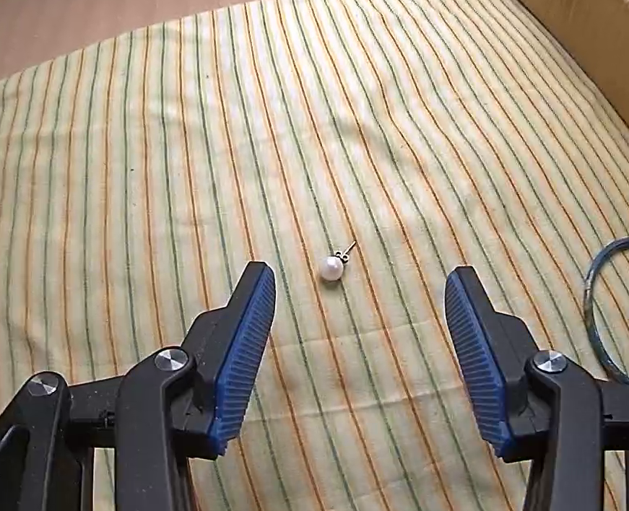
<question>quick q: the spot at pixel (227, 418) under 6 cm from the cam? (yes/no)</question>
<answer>No</answer>
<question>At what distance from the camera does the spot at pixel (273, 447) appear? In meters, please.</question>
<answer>0.132 m.</answer>
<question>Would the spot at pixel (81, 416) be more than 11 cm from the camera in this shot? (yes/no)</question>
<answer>No</answer>
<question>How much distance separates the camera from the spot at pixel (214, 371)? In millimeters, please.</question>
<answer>Maybe 84 mm.</answer>
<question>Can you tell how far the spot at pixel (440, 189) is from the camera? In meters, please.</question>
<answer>About 0.173 m.</answer>
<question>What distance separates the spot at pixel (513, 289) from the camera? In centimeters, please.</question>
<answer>Around 15.4 cm.</answer>
